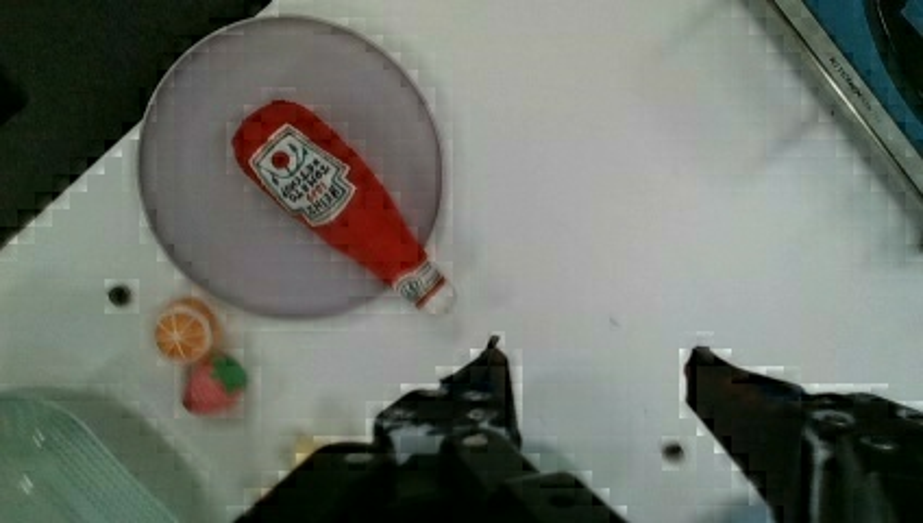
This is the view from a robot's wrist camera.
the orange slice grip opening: 4.7 centimeters
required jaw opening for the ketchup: 6.1 centimeters
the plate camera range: 52.1 centimeters
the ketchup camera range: 50.0 centimeters
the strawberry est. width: 4.3 centimeters
